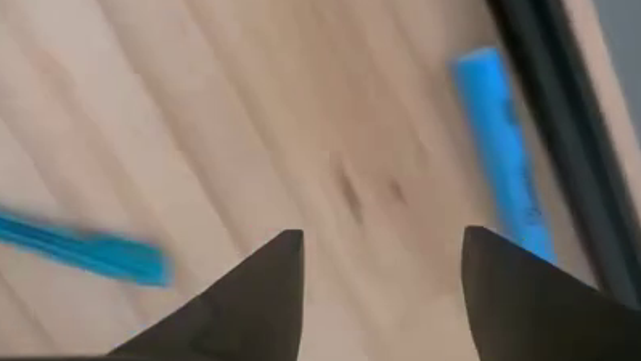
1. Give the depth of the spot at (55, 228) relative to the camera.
Maybe 20.9 cm.
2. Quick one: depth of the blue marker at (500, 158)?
21.1 cm.
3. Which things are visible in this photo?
A wooden surface, a blue object, a teal object, a black strip or edge and two dark gripper fingers are visible.
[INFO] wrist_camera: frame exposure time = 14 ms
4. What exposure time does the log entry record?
14 ms.
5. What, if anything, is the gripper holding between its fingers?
Nothing.
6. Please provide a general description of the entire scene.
The photo looks down on a pale wooden surface with visible grain, and the view is somewhat blurred. A bright blue object lies on the right beside a long black strip or edge, and a teal object extends in from the left. Two dark gripper fingers are visible at the bottom of the view.
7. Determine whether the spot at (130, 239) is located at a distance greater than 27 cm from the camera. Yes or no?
No
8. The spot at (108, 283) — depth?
Its depth is about 21.7 cm.
